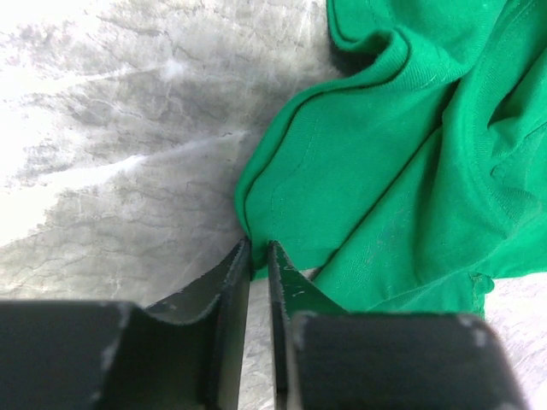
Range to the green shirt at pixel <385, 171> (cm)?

Roughly 16.9 cm

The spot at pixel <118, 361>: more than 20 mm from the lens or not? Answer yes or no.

Yes

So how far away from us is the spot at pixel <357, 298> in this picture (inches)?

Roughly 7.1 in

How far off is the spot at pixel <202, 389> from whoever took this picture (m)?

Roughly 0.067 m

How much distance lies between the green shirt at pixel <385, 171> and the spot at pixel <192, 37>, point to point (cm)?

Roughly 10.9 cm

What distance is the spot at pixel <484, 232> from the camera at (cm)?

Roughly 15.9 cm

